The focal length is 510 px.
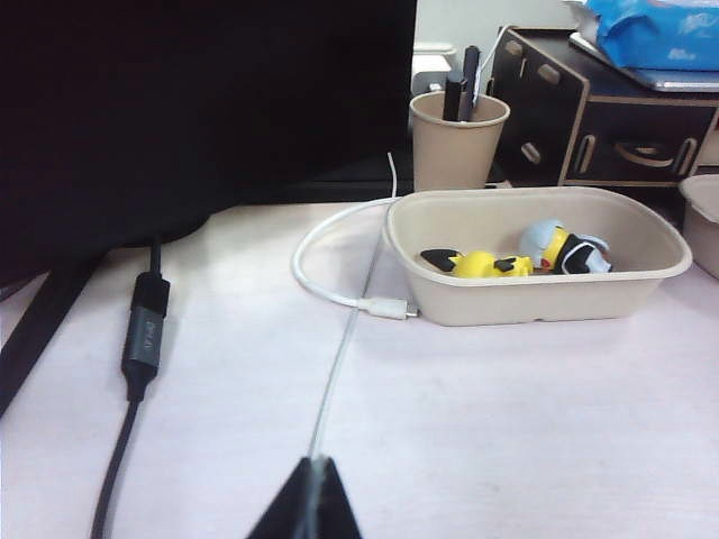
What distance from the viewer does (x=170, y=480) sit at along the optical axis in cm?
23.5

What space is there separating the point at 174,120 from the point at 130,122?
0.024 m

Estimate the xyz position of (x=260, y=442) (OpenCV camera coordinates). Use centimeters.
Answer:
(-5.4, 8.5, 25.2)

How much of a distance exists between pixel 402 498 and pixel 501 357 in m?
0.109

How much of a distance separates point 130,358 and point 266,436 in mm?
85

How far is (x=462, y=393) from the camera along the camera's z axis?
280 mm

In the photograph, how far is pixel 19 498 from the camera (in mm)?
226

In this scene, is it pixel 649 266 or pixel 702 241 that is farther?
pixel 702 241

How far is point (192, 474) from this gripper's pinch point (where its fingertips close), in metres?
0.169

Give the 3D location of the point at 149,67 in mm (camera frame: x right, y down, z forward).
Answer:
(-115, -107, 270)

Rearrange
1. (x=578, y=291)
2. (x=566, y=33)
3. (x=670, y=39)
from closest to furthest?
1. (x=578, y=291)
2. (x=670, y=39)
3. (x=566, y=33)

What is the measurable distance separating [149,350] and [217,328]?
0.045m

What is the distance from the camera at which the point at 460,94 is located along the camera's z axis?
0.345 metres

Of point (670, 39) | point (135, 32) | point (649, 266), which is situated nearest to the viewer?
point (135, 32)

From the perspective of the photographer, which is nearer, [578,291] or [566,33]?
[578,291]

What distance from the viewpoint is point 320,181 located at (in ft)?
1.541

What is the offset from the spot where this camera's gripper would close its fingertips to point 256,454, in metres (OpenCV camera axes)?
(-0.045, 0.051, 0.152)

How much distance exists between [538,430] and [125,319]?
253mm

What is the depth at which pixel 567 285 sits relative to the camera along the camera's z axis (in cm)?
30.6

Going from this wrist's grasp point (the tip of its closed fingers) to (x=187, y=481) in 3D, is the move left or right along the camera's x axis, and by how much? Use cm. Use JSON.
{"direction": "left", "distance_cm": 7.4}

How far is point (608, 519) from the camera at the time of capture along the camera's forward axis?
0.734 feet

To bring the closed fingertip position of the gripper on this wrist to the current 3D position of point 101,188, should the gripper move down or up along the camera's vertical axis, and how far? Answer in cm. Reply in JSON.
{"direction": "up", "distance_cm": 8.4}

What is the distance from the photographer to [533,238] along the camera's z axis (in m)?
0.358

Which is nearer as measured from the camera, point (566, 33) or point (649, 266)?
point (649, 266)

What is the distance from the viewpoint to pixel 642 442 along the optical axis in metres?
0.256

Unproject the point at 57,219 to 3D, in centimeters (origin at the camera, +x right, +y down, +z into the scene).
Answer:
(-16.9, -2.8, 27.8)

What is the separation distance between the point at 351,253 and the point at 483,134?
0.131 meters
